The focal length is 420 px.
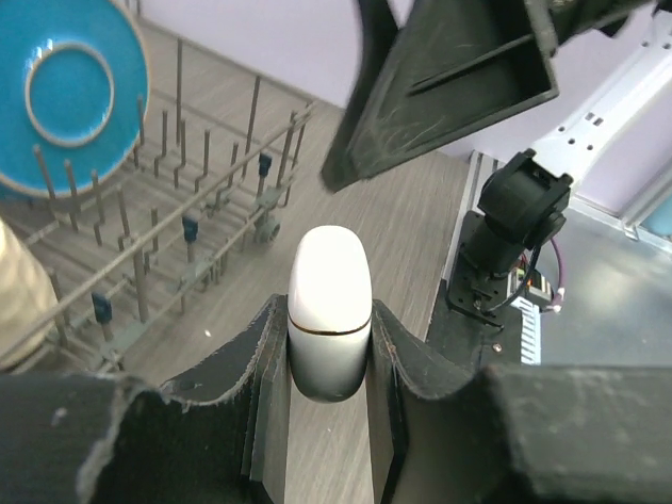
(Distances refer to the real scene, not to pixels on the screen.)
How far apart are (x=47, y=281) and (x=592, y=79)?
2.464 ft

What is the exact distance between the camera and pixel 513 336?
1.534 ft

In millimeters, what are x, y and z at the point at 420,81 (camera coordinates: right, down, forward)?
(32, -64, 157)

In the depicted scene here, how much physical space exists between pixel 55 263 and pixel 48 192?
7.0cm

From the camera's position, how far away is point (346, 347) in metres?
0.104

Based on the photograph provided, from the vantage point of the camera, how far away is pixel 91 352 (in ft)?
1.065

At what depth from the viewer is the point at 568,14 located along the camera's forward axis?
0.190 metres

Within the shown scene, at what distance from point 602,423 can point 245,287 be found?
0.402 meters

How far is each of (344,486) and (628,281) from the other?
0.536m

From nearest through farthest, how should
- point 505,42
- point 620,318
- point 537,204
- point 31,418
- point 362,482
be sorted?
1. point 31,418
2. point 505,42
3. point 362,482
4. point 537,204
5. point 620,318

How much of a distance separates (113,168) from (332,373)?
37.8 centimetres

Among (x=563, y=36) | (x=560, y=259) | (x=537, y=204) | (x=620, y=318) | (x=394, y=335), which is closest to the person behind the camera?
(x=394, y=335)

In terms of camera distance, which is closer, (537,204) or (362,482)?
(362,482)

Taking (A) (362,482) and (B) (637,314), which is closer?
(A) (362,482)

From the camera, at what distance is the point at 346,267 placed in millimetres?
113

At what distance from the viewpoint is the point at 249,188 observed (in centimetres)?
52.5

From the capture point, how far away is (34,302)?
0.267m

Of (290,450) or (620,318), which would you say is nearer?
(290,450)

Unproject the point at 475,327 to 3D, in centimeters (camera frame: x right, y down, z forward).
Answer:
(15.5, 8.4, 46.2)

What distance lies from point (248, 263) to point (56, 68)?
0.753ft

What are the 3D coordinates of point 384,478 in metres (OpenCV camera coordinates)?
(0.009, 0.042, 0.077)

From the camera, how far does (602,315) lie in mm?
539

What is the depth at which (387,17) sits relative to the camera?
220 mm
